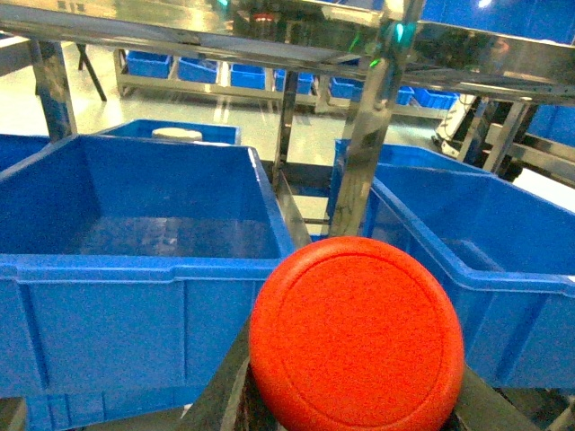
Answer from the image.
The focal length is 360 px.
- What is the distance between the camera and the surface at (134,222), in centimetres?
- 75.0 cm.
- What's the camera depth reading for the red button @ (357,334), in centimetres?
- 6.3 cm.
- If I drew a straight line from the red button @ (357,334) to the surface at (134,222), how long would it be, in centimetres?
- 76.9 cm.
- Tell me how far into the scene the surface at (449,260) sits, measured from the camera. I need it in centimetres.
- 40.0 cm.
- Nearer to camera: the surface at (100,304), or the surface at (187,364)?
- The surface at (100,304).
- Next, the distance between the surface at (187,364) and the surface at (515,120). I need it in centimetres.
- 121.8 cm.
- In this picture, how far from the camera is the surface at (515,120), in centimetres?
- 114.7 cm.
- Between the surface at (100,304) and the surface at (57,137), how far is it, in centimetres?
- 92.5 cm.
